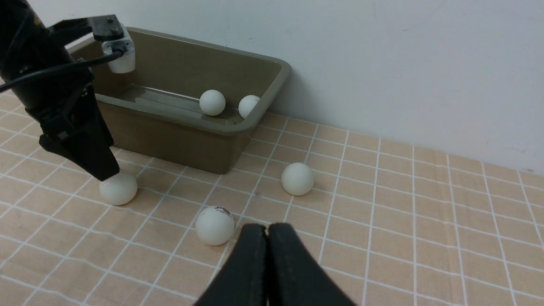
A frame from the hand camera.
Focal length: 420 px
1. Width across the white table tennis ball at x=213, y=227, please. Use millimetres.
Close to 40 millimetres.
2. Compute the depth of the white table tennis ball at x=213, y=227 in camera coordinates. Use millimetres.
About 425 millimetres.
